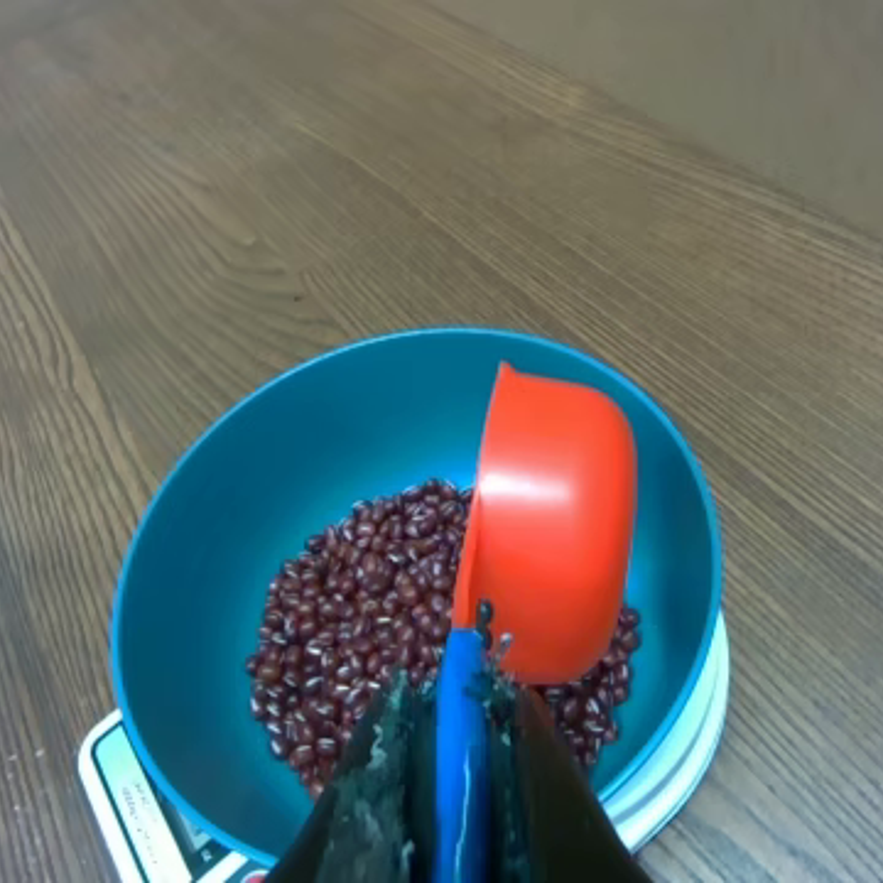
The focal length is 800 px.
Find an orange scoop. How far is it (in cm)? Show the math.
Location: (548, 540)
Edge pixels: (468, 514), (630, 544)
Span in pixels = √((630 − 468)² + (544 − 514)²) = 165 px
Real span ≈ 3.0 cm
Depth = focal length × real span ÷ span in pixels = 800 × 3.0 ÷ 165 = 14.5 cm
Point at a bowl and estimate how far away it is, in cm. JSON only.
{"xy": [361, 425], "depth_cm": 28.9}
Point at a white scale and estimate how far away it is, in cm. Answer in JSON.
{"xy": [160, 847], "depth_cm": 26.2}
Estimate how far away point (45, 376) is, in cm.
44.3
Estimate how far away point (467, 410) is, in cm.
28.8
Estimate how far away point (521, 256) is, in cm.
45.4
